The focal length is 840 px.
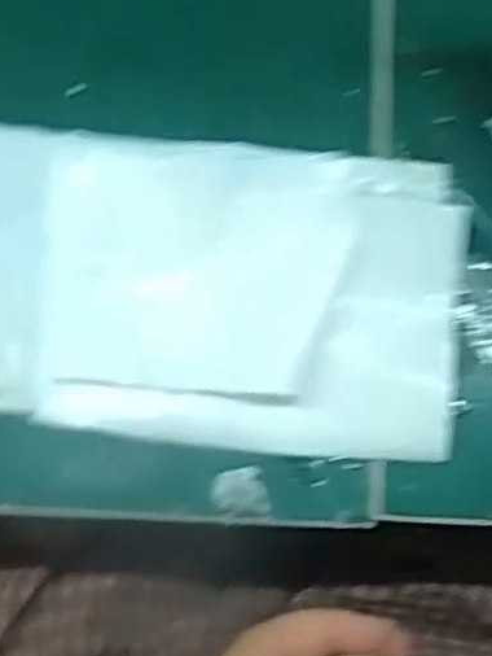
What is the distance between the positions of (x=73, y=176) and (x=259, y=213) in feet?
0.211

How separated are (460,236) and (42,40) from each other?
16.2cm

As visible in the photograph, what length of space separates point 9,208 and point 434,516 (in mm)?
175

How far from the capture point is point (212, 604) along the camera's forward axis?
1.321 ft

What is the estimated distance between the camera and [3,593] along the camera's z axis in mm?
385

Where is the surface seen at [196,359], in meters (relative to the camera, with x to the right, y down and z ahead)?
(-0.017, 0.011, 0.278)

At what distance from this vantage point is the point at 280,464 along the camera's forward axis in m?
0.279

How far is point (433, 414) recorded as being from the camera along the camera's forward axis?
0.279 metres

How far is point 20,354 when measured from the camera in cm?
27.5

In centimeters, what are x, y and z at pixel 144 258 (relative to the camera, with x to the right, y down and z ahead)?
(-3.4, -2.3, 28.0)

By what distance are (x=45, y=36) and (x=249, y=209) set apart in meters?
0.099

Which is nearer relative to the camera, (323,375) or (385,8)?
(323,375)

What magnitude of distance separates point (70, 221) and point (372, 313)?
10.5 centimetres

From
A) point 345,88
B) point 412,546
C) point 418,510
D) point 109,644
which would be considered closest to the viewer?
point 418,510

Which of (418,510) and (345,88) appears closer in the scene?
(418,510)

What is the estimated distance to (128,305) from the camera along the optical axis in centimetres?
27.8

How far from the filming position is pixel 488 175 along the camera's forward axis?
0.301m

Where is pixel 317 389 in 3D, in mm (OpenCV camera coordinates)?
(24, 21, 279)

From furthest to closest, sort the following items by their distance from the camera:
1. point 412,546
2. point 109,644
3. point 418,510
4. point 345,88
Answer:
point 412,546, point 109,644, point 345,88, point 418,510

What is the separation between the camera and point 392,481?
0.279 m

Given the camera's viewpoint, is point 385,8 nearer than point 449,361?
No

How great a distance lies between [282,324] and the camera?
0.280 meters

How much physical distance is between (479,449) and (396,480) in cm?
3.0
